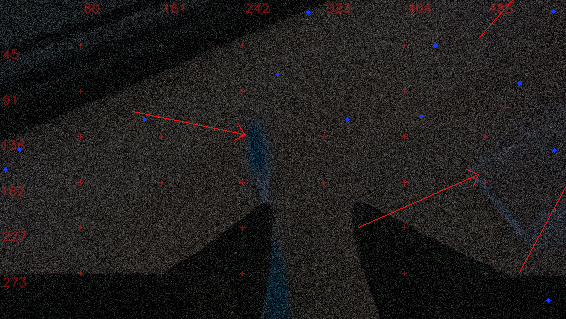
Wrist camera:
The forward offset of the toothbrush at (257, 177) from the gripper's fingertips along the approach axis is 4.4 centimetres.
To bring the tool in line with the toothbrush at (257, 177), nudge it left.
